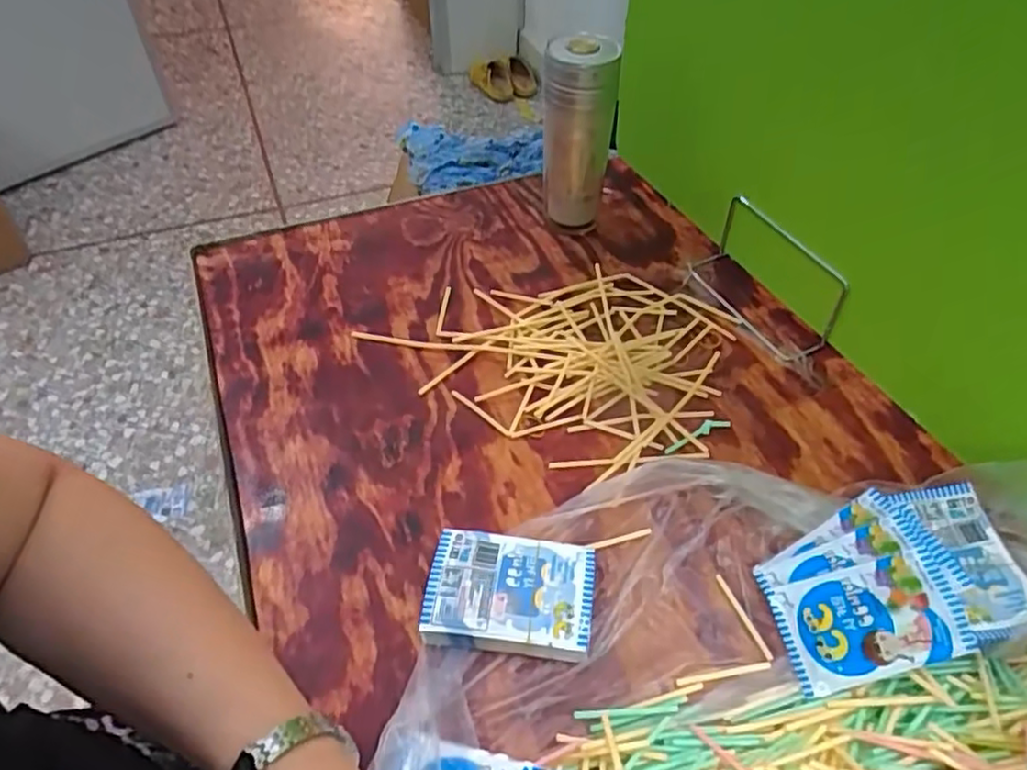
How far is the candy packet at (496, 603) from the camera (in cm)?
44.6
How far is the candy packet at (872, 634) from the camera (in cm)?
42.5
